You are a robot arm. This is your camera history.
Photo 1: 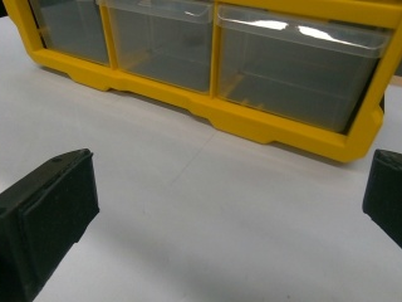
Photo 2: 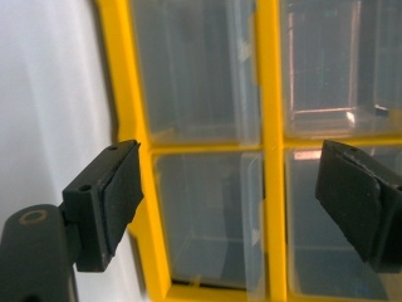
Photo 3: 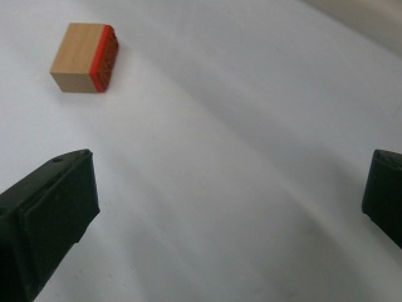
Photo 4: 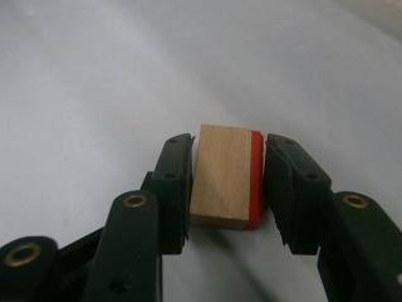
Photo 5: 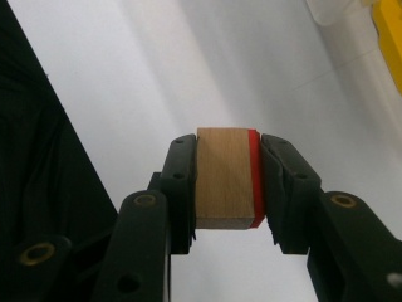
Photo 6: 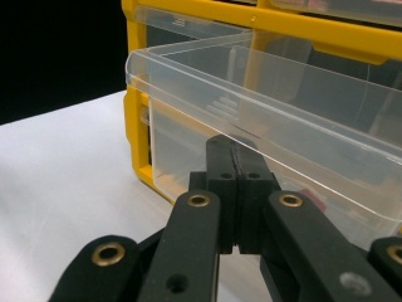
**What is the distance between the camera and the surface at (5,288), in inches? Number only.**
8.9

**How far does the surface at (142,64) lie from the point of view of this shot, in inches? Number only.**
6.5

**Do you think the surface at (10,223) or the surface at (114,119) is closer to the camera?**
surface at (10,223)

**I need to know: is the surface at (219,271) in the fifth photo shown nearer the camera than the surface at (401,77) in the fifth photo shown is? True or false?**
false

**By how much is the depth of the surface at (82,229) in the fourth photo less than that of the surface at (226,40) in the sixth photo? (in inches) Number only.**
4.2

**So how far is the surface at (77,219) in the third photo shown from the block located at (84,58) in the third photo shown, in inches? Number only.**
3.5

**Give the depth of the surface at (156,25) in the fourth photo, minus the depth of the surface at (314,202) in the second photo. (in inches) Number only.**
-1.2

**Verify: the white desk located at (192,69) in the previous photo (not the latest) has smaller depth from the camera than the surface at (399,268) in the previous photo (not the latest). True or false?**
false

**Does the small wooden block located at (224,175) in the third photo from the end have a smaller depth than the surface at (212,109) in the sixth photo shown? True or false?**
true

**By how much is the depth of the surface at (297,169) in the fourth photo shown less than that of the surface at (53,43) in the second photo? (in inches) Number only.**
3.2

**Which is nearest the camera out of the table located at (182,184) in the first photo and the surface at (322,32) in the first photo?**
surface at (322,32) in the first photo

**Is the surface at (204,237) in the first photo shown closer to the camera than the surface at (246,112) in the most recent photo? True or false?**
false

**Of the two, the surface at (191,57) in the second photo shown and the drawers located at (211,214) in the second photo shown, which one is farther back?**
drawers located at (211,214) in the second photo shown

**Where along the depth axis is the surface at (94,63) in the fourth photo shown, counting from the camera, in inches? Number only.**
5.5

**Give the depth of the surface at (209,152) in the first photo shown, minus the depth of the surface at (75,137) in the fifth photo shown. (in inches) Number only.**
-4.3

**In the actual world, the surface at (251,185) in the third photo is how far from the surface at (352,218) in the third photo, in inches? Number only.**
1.7

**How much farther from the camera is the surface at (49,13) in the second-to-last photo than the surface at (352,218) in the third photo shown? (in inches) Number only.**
6.2

